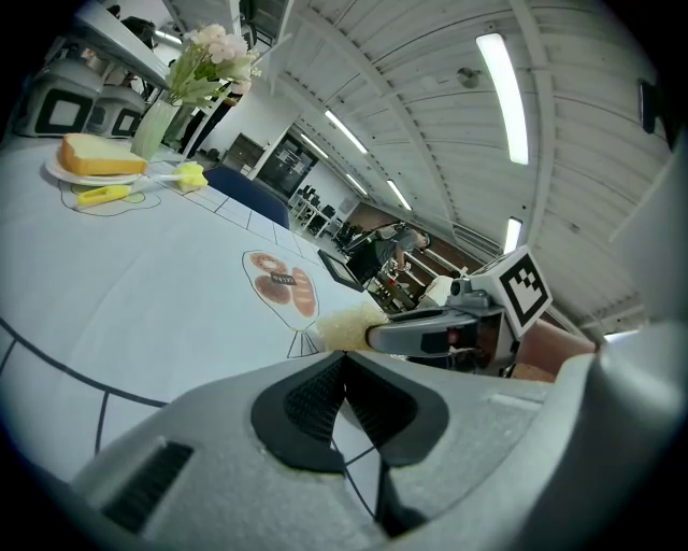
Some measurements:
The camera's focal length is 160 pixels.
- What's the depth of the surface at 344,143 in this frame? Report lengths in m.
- 3.687 m
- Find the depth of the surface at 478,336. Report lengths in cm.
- 12.4 cm
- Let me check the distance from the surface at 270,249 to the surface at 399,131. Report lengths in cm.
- 341.4 cm
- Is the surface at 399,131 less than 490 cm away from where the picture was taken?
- yep
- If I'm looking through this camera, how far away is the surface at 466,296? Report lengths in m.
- 0.154 m
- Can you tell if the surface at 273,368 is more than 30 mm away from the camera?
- yep
